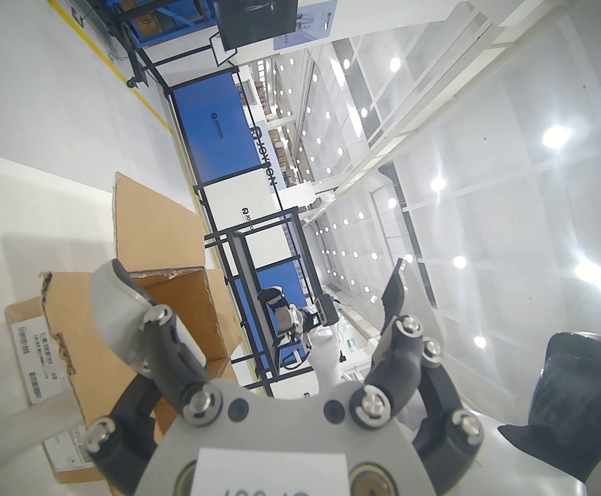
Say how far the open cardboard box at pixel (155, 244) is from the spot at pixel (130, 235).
Approx. 0.055 m
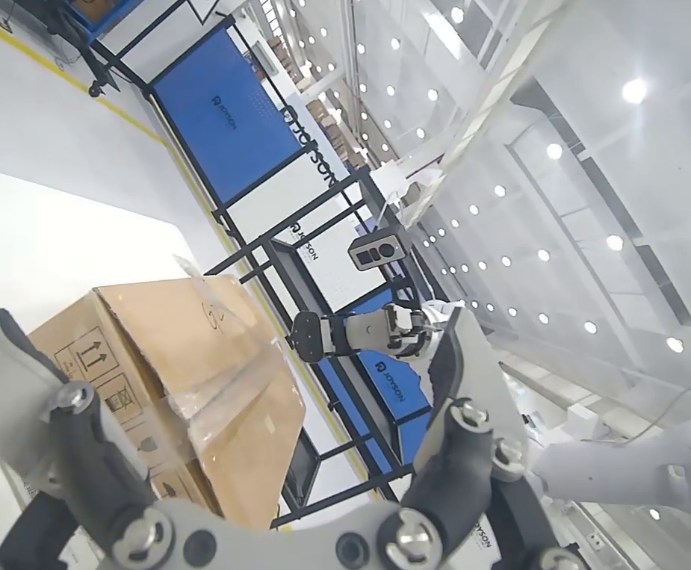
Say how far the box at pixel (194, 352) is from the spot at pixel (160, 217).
Approx. 2.298 m
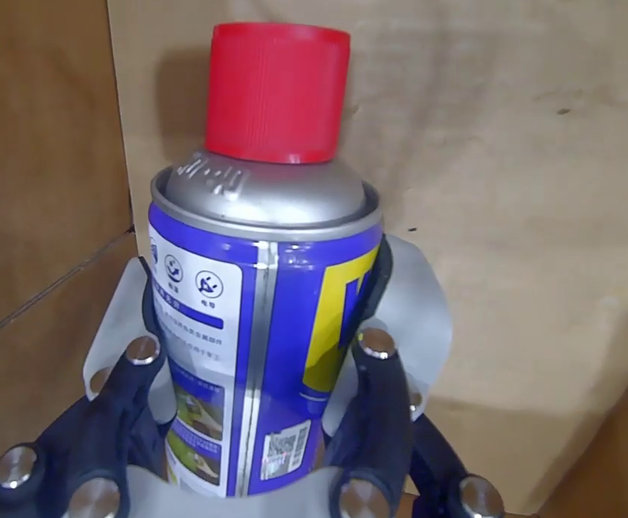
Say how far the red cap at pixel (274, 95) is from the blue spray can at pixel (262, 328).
Approx. 0.053 m
